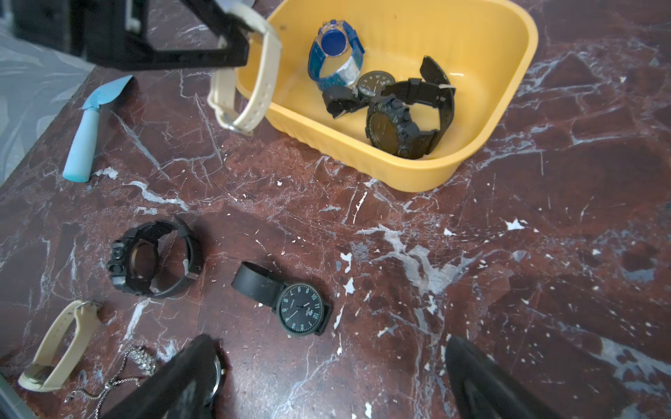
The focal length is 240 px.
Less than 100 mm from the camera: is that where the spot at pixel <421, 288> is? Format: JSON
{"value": false}

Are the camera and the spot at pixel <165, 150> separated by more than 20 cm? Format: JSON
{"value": true}

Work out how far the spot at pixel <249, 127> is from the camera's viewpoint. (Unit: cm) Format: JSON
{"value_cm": 15.5}

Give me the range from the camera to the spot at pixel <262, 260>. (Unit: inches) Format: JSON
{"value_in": 9.2}

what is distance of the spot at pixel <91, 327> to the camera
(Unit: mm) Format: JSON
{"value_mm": 241}

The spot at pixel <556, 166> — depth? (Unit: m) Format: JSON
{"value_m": 0.199}

